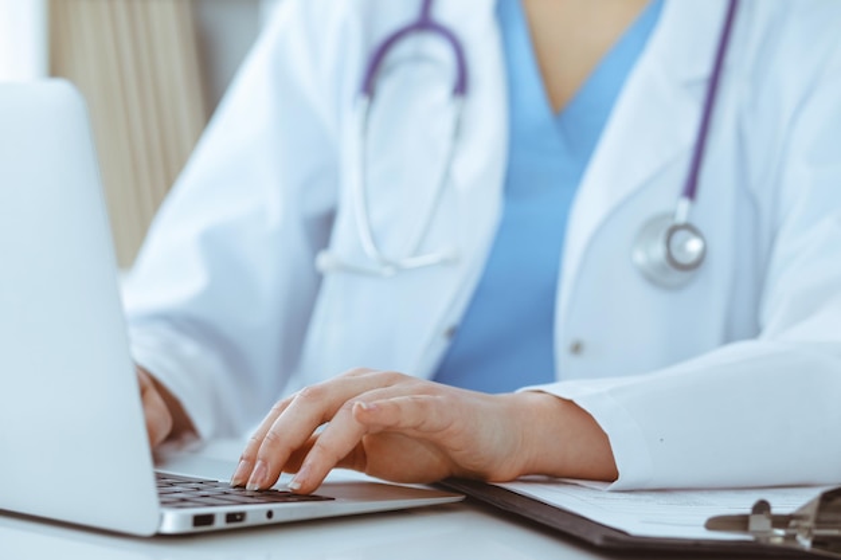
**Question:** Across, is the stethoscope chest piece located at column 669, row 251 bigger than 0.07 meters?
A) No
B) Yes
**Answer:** A)

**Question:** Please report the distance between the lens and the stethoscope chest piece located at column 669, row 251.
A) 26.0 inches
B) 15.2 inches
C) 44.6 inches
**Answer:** C)

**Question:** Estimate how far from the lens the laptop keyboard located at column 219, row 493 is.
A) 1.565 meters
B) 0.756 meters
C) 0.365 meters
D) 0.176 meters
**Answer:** B)

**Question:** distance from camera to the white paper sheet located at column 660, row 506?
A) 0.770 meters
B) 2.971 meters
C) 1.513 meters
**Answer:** A)

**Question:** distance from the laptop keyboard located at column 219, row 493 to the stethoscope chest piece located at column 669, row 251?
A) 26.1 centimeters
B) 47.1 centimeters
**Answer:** B)

